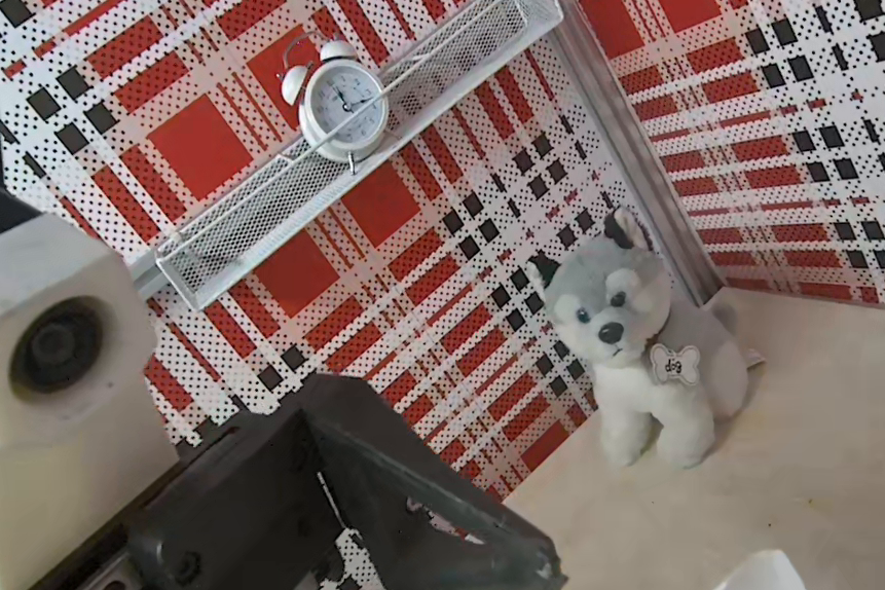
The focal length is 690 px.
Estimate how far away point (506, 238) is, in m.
0.82
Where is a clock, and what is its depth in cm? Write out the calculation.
Pixel: (339, 91)
Opposite edges: (301, 130), (376, 78)
Apparent span = sqrt((376 - 301)^2 + (130 - 78)^2) = 91 px
True span ≈ 8.2 cm
Distance = focal length * true span / apparent span = 690 * 8.2 / 91 = 62.2 cm
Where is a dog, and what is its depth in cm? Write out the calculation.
Pixel: (661, 353)
Opposite edges: (602, 232), (699, 461)
Apparent span = sqrt((699 - 602)^2 + (461 - 232)^2) = 249 px
True span ≈ 22.5 cm
Distance = focal length * true span / apparent span = 690 * 22.5 / 249 = 62.3 cm
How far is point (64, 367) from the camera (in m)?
0.13
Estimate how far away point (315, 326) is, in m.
0.75
